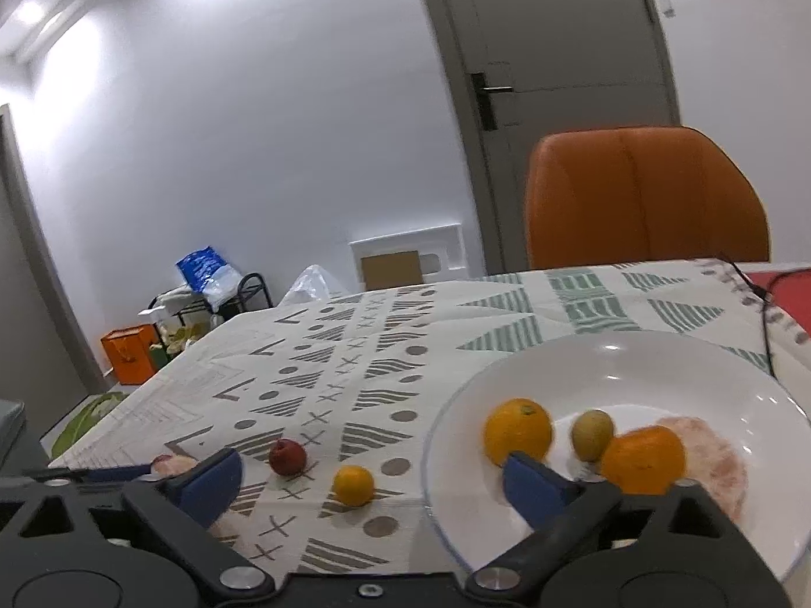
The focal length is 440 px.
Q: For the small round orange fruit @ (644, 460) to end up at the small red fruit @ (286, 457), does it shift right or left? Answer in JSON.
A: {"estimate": "left"}
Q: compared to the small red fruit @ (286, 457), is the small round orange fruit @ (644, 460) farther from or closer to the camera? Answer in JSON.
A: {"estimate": "closer"}
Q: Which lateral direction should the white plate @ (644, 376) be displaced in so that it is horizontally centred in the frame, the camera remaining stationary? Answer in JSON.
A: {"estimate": "left"}
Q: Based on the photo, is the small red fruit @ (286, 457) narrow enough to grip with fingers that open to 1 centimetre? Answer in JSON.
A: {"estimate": false}
